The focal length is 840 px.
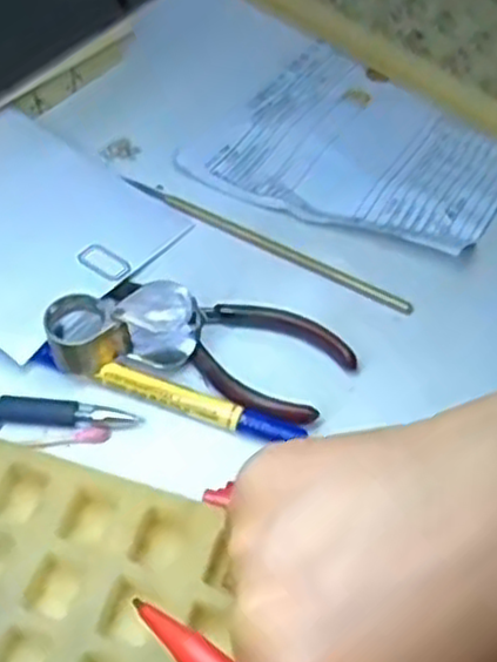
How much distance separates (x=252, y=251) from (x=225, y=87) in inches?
4.85

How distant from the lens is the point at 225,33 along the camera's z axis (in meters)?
0.486

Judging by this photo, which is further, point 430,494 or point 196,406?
point 196,406

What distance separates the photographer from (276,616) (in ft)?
0.590

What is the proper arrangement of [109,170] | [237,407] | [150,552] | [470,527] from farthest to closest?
1. [109,170]
2. [237,407]
3. [150,552]
4. [470,527]

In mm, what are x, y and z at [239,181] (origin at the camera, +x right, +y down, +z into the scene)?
(-5, -73, 405)

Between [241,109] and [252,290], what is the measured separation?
123 mm

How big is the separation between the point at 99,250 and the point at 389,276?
0.127 metres

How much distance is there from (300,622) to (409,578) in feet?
0.082

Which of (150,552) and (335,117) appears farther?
(335,117)

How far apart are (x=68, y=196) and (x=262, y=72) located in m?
0.143

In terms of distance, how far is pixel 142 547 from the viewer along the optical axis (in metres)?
0.284

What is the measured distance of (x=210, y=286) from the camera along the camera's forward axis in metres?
0.363

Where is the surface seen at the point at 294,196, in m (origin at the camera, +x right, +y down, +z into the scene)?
(0.022, -0.064, 0.398)

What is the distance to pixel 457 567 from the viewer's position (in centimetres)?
17.8

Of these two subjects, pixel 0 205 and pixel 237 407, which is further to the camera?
pixel 0 205

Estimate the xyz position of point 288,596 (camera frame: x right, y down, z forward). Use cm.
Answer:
(0.9, 5.7, 18.2)

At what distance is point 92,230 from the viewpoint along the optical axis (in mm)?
372

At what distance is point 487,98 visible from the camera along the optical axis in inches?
16.62

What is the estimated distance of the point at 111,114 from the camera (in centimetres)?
43.6

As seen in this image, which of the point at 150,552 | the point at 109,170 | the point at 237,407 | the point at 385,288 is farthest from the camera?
the point at 109,170

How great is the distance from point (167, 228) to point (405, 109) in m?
0.149

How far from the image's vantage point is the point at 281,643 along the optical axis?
0.177 meters
